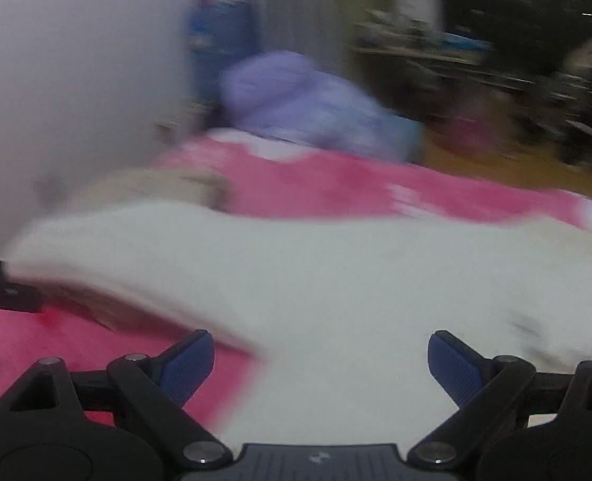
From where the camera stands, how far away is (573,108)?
55.98 inches

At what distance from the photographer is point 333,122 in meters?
0.864

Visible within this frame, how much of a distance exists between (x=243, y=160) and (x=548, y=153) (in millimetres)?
1725

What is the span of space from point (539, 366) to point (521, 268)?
0.370 ft

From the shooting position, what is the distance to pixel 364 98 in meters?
0.972

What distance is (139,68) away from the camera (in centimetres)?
122.6

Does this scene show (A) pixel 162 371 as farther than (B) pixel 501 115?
No

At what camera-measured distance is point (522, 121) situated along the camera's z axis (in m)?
1.739

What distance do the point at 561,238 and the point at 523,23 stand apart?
2665 millimetres

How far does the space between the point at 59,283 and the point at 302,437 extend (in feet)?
0.849

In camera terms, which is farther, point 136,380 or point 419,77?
point 419,77

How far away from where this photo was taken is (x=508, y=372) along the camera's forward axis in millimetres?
80

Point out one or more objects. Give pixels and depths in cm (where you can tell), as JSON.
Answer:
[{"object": "blue water jug", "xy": [219, 41]}, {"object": "sweater", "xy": [366, 289], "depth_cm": 32.9}]

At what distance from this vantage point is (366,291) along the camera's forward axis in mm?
327

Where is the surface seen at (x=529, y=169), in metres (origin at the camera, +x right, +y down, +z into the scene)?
(1.031, -0.325, 1.510)

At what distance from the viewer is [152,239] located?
364mm

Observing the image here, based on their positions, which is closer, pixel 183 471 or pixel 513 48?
pixel 183 471

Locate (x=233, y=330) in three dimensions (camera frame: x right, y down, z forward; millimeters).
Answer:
(-51, 72, 306)
